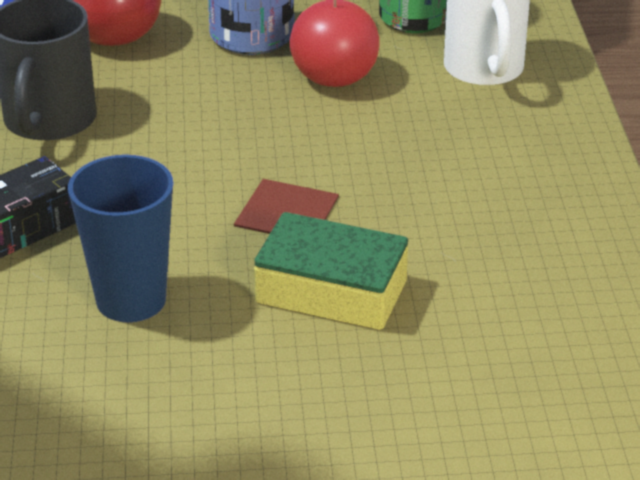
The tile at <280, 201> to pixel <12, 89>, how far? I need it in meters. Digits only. 0.23
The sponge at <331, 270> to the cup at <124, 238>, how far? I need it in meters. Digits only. 0.14
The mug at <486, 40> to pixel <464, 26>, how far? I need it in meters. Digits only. 0.02
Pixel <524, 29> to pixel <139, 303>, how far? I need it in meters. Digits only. 0.43
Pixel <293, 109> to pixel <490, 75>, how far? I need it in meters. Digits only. 0.16
